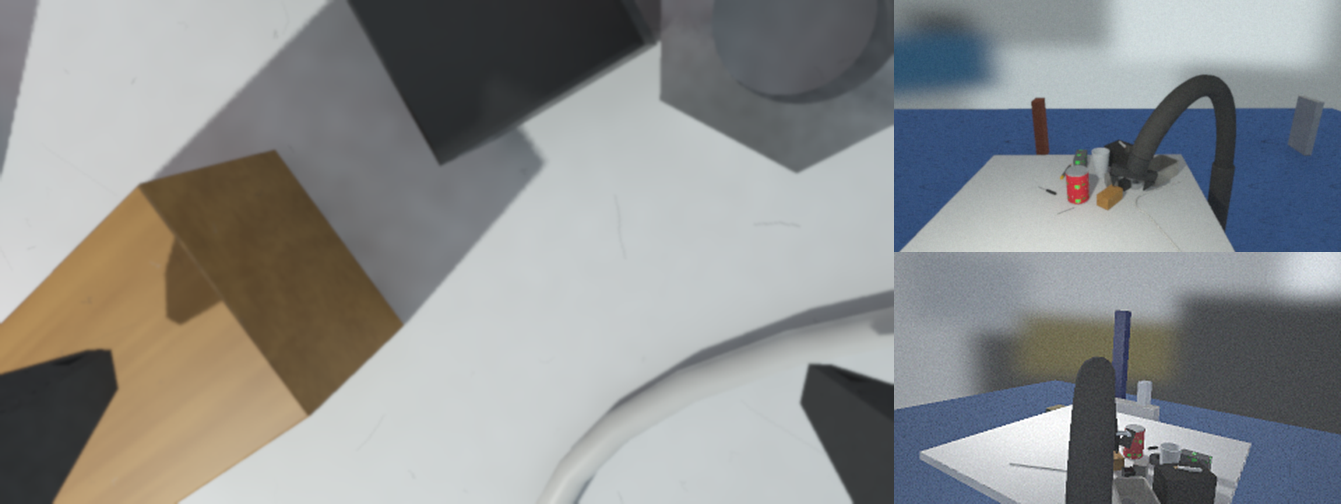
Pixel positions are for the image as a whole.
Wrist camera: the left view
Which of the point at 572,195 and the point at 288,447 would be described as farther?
the point at 288,447

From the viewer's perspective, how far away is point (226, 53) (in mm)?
151

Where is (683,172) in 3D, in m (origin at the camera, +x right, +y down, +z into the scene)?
(0.042, -0.014, 0.128)

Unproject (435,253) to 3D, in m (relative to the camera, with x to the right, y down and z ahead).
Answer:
(-0.002, 0.000, 0.148)

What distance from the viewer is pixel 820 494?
13.6 cm

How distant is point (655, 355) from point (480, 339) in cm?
3.5

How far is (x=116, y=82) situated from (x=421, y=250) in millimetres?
80

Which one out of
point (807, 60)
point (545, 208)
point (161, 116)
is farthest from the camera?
point (161, 116)

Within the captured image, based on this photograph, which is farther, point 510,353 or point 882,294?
point 510,353

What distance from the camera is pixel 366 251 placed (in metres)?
0.15

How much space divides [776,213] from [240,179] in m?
0.10

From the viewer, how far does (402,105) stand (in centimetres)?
14.2

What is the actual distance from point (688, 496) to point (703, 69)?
0.283 feet

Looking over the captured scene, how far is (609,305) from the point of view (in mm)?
139

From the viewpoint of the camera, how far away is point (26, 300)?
13.0 centimetres

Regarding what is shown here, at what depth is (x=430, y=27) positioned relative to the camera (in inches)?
4.01

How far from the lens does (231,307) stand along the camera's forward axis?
0.382ft
